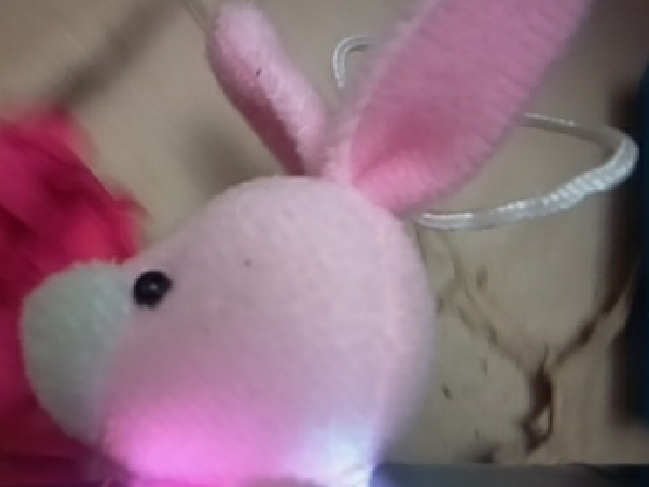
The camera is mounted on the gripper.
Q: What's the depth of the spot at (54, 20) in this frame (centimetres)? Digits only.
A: 11
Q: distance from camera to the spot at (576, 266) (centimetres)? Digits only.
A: 12
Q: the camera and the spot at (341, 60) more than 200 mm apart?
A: Nope
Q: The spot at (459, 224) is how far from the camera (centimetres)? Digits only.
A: 12
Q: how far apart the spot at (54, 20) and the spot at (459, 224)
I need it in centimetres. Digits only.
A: 9
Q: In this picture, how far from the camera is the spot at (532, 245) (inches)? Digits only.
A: 5
